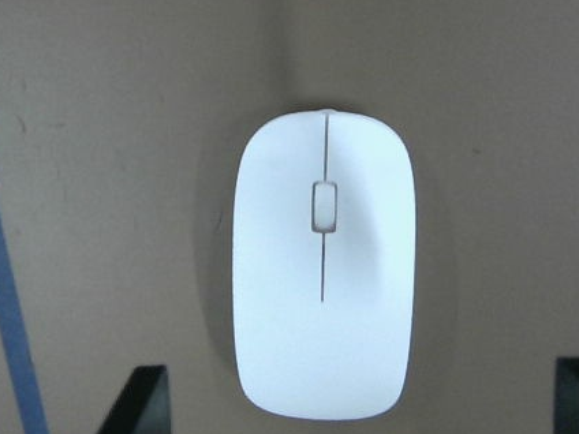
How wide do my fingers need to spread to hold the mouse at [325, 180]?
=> 5.9 centimeters, roughly.
